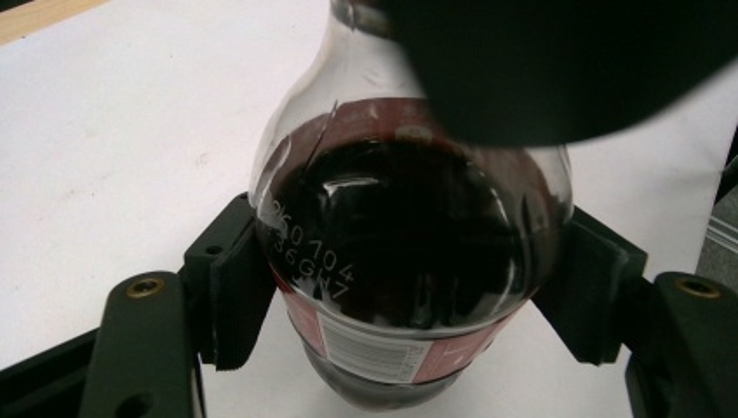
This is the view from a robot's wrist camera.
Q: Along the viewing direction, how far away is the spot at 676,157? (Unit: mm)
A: 262 mm.
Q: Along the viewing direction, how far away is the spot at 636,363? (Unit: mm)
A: 70 mm.
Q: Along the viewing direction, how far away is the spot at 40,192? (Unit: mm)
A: 225 mm.
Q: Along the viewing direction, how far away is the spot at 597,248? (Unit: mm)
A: 78 mm.
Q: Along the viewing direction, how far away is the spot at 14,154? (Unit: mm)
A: 241 mm.
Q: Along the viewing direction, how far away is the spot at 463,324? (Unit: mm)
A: 68 mm.
